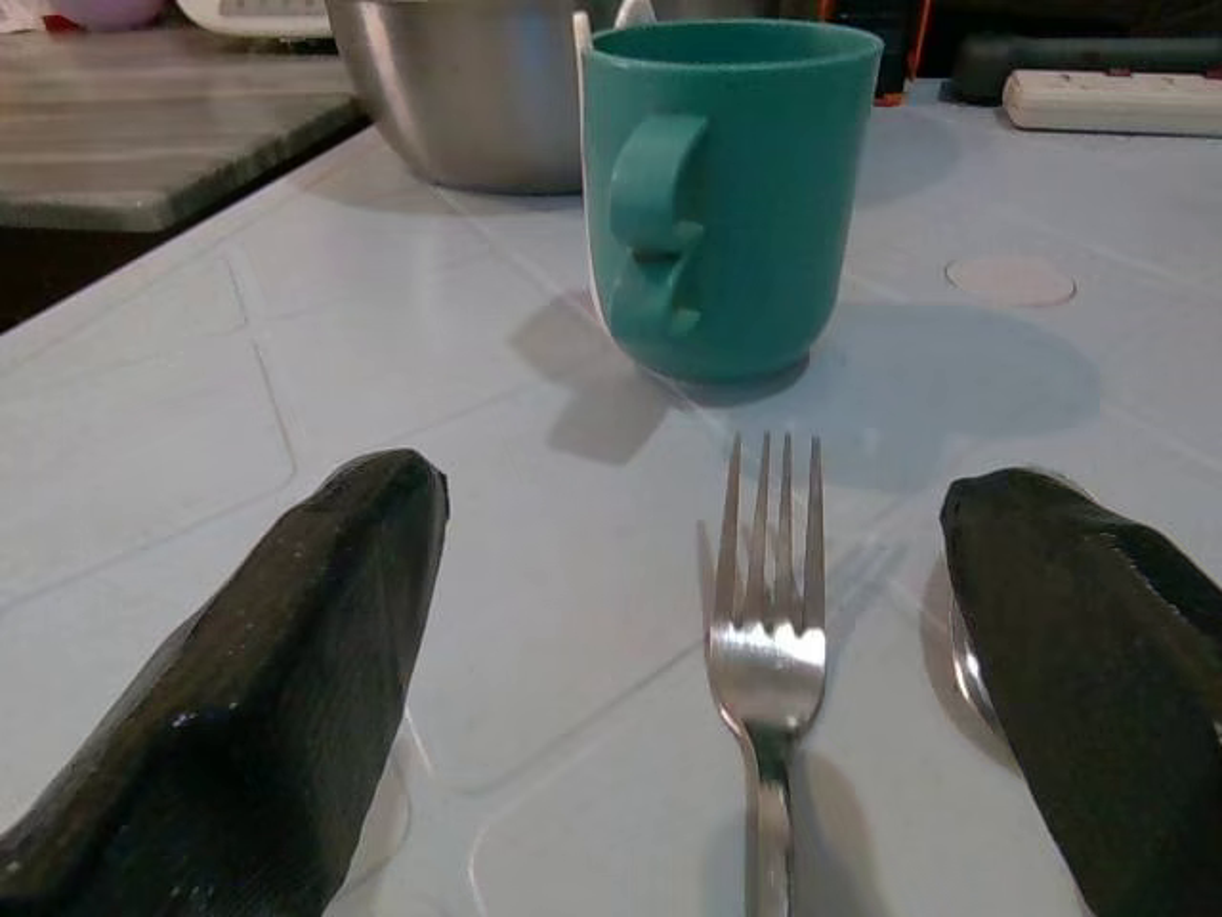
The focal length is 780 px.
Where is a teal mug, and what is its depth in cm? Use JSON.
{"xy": [730, 193], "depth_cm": 18.5}
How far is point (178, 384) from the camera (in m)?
0.255
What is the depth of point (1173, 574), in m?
0.069
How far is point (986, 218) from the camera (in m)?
0.355
